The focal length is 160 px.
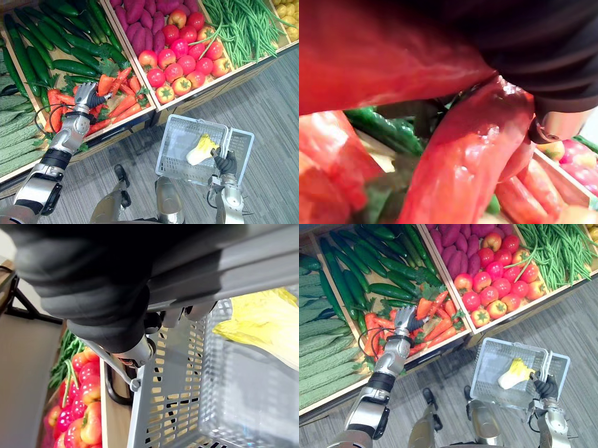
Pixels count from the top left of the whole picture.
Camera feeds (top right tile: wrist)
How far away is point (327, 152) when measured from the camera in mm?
89

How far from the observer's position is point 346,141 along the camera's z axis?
98 millimetres

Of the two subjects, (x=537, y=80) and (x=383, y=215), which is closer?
(x=537, y=80)

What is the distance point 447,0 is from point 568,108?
2.58 inches

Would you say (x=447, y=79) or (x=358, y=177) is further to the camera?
(x=358, y=177)

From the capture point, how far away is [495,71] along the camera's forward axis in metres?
0.074

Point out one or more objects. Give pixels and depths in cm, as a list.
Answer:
- carrots (461, 167): 6.4 cm

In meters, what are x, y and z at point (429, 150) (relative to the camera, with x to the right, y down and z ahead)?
(-0.009, 0.017, 0.070)

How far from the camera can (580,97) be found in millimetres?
61

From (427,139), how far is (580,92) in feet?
0.269

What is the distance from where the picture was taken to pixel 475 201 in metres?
0.063

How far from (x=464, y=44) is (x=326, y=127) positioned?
3.66 inches

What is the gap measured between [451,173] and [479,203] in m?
0.018

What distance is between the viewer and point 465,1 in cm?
4.9

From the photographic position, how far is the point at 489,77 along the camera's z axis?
0.078m

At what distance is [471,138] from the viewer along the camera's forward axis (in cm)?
6.8

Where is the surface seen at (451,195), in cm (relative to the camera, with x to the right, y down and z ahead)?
(0.1, 3.2, 5.9)
